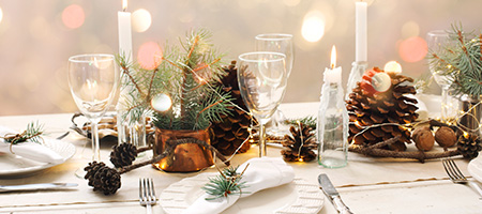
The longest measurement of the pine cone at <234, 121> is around 0.32m.
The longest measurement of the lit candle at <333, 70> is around 0.12m.
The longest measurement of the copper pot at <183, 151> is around 0.19m.
